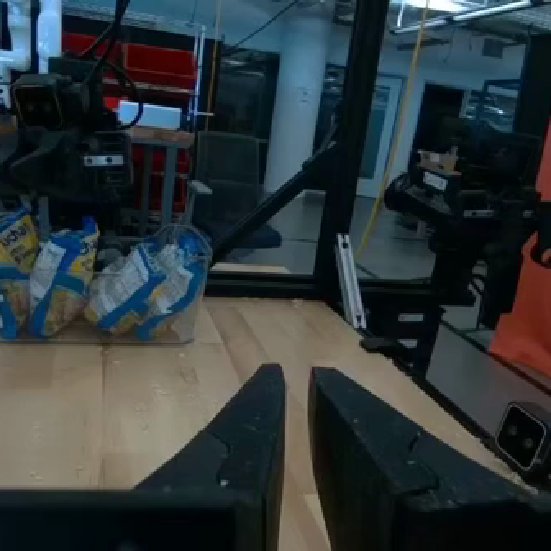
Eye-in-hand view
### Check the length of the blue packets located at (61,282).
around 12.0 centimetres

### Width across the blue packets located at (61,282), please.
Approximately 5.8 centimetres.

